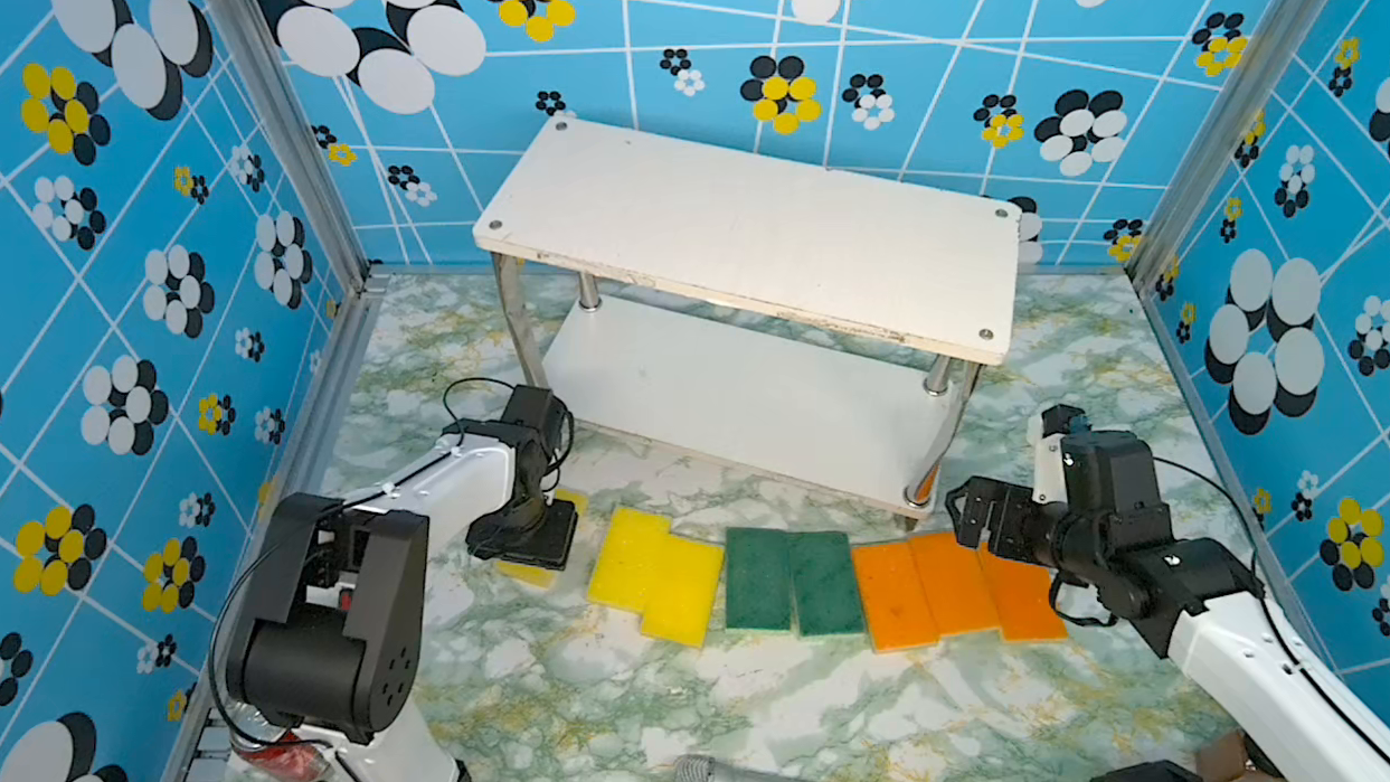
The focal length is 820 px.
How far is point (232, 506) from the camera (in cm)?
96.4
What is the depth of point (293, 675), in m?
0.471
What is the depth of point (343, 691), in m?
0.466
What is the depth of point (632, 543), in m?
0.949
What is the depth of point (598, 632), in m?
0.886
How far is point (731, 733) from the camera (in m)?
0.827
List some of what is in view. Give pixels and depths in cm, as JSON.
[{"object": "white two-tier shelf", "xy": [828, 351], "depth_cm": 105.9}]
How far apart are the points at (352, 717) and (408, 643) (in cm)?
5.0
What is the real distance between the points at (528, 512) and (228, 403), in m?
0.435
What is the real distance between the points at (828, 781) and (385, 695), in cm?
49.0
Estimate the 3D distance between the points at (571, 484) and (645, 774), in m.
0.339
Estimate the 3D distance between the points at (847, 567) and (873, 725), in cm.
16.1
